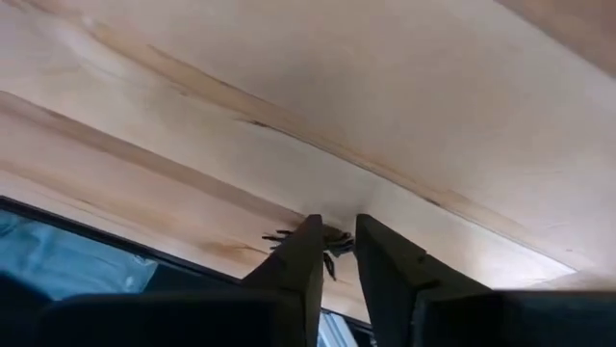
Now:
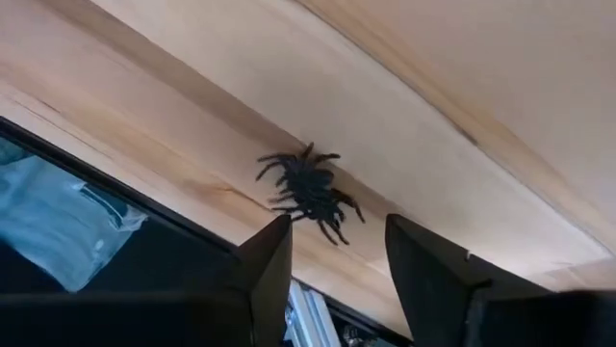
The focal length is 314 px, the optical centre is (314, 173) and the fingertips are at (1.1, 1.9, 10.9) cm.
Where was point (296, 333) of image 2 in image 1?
out of view
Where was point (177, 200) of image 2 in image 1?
[198, 256]
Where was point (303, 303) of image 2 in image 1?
[324, 323]
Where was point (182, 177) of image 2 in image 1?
[202, 241]
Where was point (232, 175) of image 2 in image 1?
[247, 239]
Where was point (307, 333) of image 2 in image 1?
[328, 345]
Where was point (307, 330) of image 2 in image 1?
[328, 342]
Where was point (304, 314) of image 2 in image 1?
[325, 331]
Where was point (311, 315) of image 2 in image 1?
[332, 332]
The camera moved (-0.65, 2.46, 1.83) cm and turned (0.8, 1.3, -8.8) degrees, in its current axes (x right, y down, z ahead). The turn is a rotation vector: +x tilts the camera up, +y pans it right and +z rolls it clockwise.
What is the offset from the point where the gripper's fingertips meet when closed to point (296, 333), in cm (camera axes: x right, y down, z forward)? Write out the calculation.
In image 1: out of view, so can't triangulate
Depth by eye ≈ 17.8 cm
Right of the camera = (x - centre x) × depth / focal length = (296 - 314) × 17.8 / 314 = -1.0 cm
Down from the camera = (y - centre y) × depth / focal length = (333 - 173) × 17.8 / 314 = 9.1 cm
Offset = (right, down, depth) - fingertips = (-1.0, 9.1, 17.8) - (1.1, 1.9, 10.9) = (-2.1, 7.2, 6.9) cm
Would the fingertips close on that exact spot? no
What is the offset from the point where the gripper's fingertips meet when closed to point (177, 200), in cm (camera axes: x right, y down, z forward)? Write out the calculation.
In image 1: (198, 256)
Lens distortion: small
With the camera's turn undone = (198, 256) rotated by (-0.8, -1.3, 8.8) degrees = (178, 242)
Shift in y = 242 - 200 = 42 px
Pixels from centre = 242 - 173 = 69 px
Depth = (focal length × move down - pixels from centre × move ahead) / shift = (314 × 2.46 - 69 × 1.83) / 42 = (772.44 - 126.27) / 42 = 646.17 / 42 = 15.4 cm
Right of the camera = (x - centre x) × depth / focal length = (177 - 314) × 15.4 / 314 = -6.7 cm
Down from the camera = (y - centre y) × depth / focal length = (200 - 173) × 15.4 / 314 = 1.3 cm
Offset = (right, down, depth) - fingertips = (-6.7, 1.3, 15.4) - (1.1, 1.9, 10.9) = (-7.8, -0.6, 4.5) cm
Would the fingertips close on that exact spot? no
